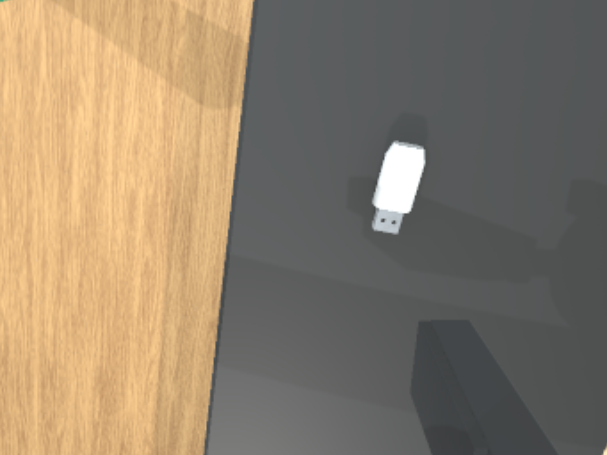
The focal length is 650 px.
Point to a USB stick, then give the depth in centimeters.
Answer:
[397,185], 30.3 centimeters

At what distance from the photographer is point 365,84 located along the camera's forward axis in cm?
29.0

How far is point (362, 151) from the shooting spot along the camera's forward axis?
0.304 metres

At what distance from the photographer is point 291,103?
11.48 inches

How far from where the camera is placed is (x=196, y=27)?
104.3 centimetres

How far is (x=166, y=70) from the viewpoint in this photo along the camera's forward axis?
1.070m

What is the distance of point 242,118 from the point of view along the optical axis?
0.294 meters

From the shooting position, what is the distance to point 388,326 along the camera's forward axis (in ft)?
1.134

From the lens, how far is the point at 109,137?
1.113m
